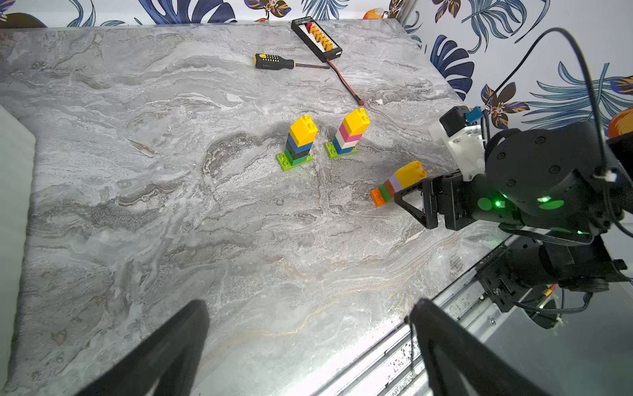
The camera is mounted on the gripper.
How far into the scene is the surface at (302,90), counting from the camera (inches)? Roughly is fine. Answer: Approximately 20in.
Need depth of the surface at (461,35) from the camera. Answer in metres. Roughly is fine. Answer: 0.69m or so.
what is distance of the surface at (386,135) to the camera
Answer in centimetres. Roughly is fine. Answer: About 52cm.
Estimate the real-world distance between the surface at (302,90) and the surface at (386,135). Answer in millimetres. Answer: Best guess: 219mm.
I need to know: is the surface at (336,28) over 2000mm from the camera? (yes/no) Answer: no
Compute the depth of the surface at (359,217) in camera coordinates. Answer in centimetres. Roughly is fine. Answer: Depth: 41cm.
